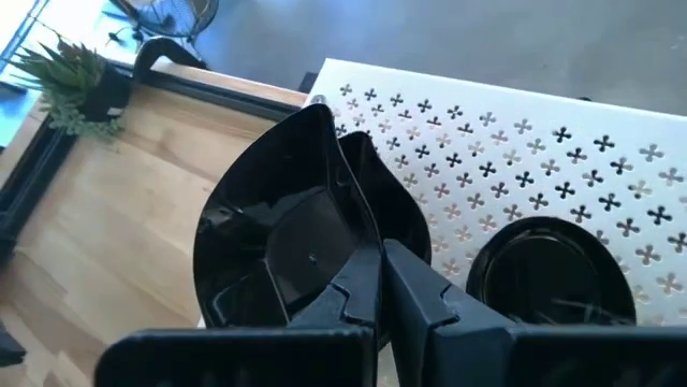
What's the camera's distance to the small plant located at (70, 70)?
=> 46.2 centimetres
How far away from the viewer does the round dish located at (548, 268) sit?
=> 13.0 centimetres
Determine the distance from the small plant located at (70, 70) to the round dish located at (548, 268).
=> 59.4 centimetres
Give me the range from the camera to pixel (134, 118).
=> 52.8 centimetres
Find the distance between pixel (578, 319) and the camera.
=> 12.2 centimetres
Report the depth value at pixel (567, 154).
=> 14.7 centimetres
